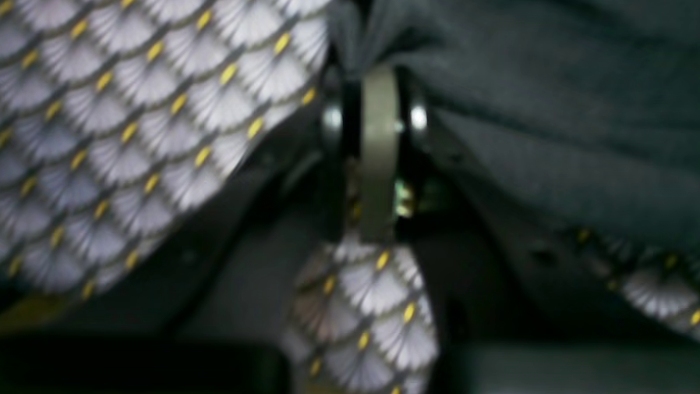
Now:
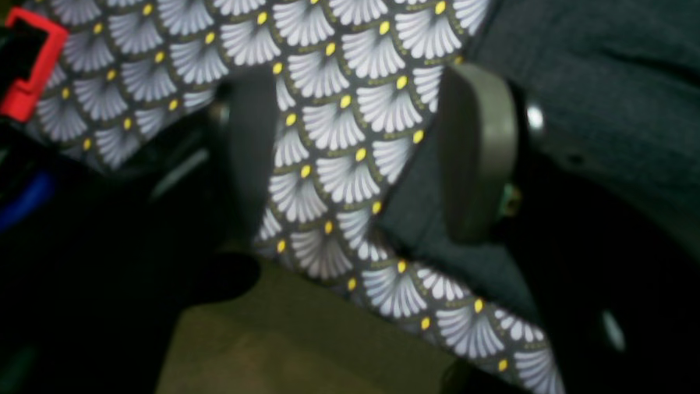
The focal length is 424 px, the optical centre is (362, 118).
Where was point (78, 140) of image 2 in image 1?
out of view
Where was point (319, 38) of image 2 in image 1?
[165, 92]
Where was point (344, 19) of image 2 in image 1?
[187, 69]
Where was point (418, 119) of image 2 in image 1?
hidden
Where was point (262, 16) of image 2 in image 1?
[103, 77]
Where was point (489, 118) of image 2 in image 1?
moved
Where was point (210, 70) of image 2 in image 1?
[60, 142]
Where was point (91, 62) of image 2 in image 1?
out of view
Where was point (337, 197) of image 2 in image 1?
hidden
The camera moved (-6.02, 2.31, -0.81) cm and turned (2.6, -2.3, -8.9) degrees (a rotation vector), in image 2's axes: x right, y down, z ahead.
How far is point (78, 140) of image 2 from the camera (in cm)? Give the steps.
Match in image 1: out of view, so can't triangulate
Estimated depth ≈ 22.7 cm
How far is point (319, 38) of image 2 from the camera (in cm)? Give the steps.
Match in image 1: (165, 92)
Lens distortion: small
With the camera's turn undone = (165, 92) rotated by (-2.6, 2.3, 8.9) degrees = (191, 83)
Disparity in x = 191 − 319 = -128 px
Pixels from centre = 191 − 362 = -171 px
Depth = (focal length × move right − pixels from centre × move ahead) ÷ disparity = (424 × (-6.02) − (-171) × (-0.81)) ÷ (-128) = (-2552.48 − 138.51) ÷ (-128) = -2690.99 ÷ (-128) = 21.0 cm
